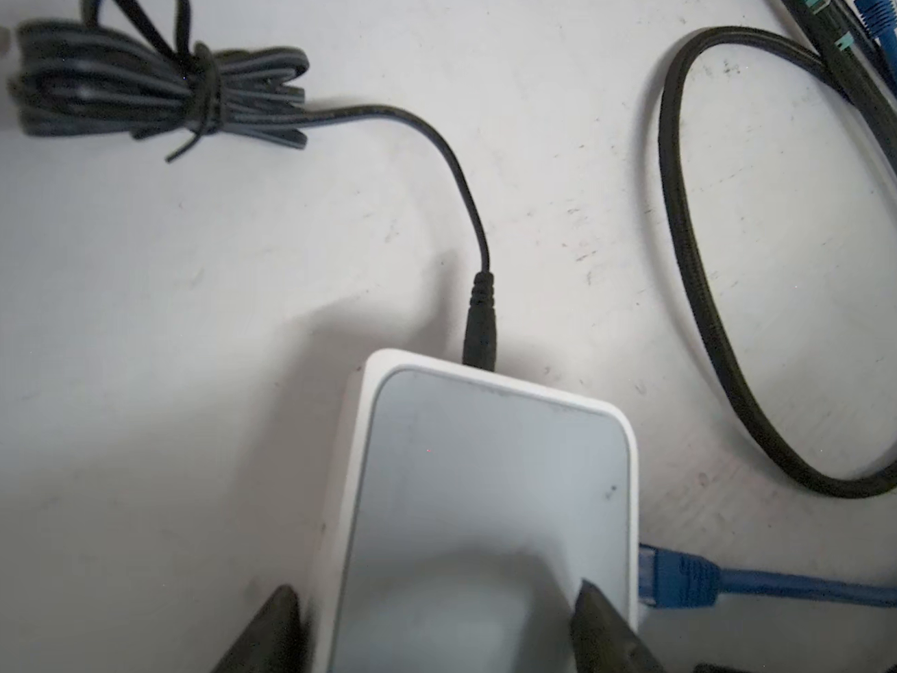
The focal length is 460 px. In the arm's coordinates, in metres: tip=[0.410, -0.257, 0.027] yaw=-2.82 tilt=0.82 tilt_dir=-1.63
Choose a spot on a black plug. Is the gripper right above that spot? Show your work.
Black plug: pixel (479, 332)
Where the gripper would land: (428, 609)
Offset right in the image: about 0.012 m
Offset up in the image: about 0.056 m
Image right, in the arm's axes = (cos(yaw), sin(yaw)) = (cos(-2.82), sin(-2.82)) = (-0.949, -0.316)
Image up, in the arm's axes = (-sin(yaw), cos(yaw)) = (0.316, -0.949)
Move = offset right * image right + offset up * image up = 0.012 * (-0.949, -0.316) + 0.056 * (0.316, -0.949) = (0.006, -0.057) m
New position = tip + move = (0.410, -0.257) + (0.006, -0.057) = (0.416, -0.314) m
Distance to move = sqrt(0.006^2 + (-0.057)^2) = 0.057 m
Lined up (within 0.02 m)? 0.057 >= 0.02, so no
